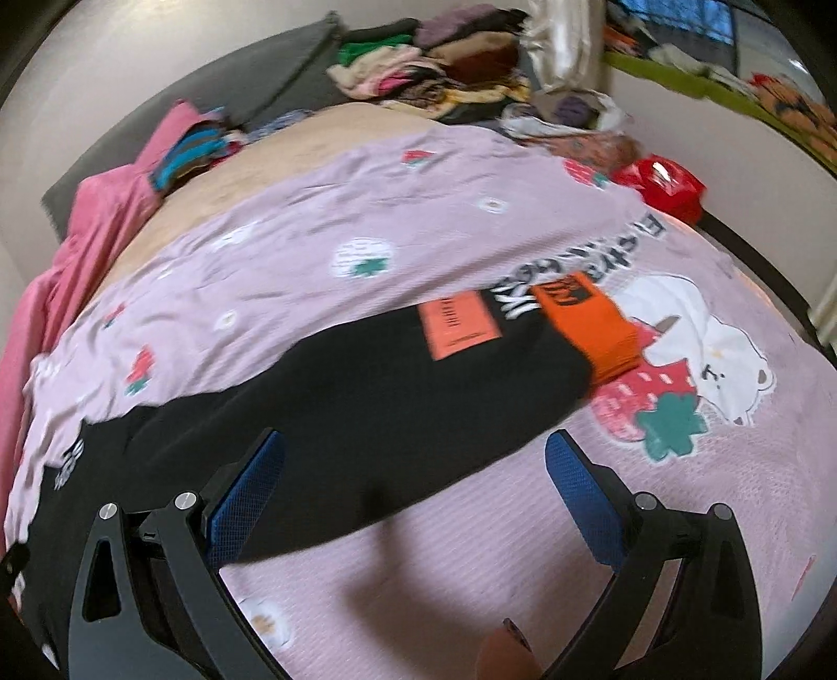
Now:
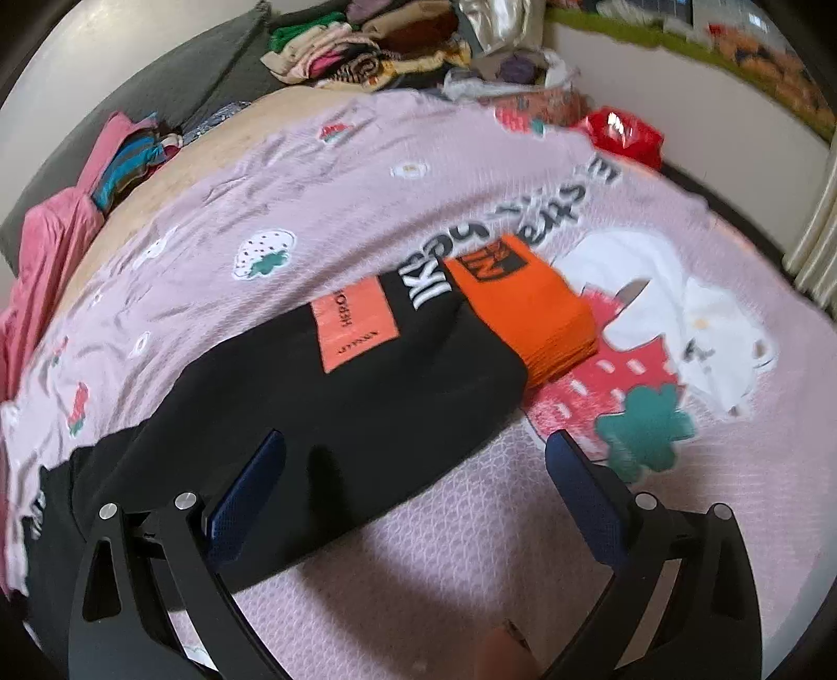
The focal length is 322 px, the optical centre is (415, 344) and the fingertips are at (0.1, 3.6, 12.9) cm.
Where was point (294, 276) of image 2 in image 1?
[399, 281]
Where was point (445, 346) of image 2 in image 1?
[533, 348]
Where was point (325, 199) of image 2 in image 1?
[418, 219]
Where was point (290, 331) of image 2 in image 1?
[402, 325]
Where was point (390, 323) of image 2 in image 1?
[493, 327]
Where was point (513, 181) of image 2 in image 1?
[581, 228]
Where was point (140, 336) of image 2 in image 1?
[226, 312]
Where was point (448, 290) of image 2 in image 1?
[537, 308]
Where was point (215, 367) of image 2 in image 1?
[326, 346]
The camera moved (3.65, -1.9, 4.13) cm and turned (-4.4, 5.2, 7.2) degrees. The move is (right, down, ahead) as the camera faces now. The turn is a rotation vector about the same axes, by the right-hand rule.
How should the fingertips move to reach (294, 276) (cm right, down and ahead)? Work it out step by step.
In image 1: (399, 281)
Lens distortion: too large to triangulate
Estimated depth ≈ 19.1 cm
Right of the camera ≈ -7.7 cm
Down from the camera ≈ -4.3 cm
From the fingertips = (right, down, depth) - fingertips = (-7.7, -4.3, 19.1) - (0.1, 3.6, 12.9) = (-7.8, -7.9, 6.2) cm
Between the fingers? no
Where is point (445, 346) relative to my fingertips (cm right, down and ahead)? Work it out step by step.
In image 1: (533, 348)
Lens distortion: too large to triangulate
Estimated depth ≈ 13.6 cm
Right of the camera = (x - centre x) × depth / focal length = (445 - 415) × 13.6 / 322 = 1.3 cm
Down from the camera = (y - centre y) × depth / focal length = (346 - 344) × 13.6 / 322 = 0.1 cm
From the fingertips = (right, down, depth) - fingertips = (1.3, 0.1, 13.6) - (0.1, 3.6, 12.9) = (1.2, -3.5, 0.7) cm
Between the fingers? no
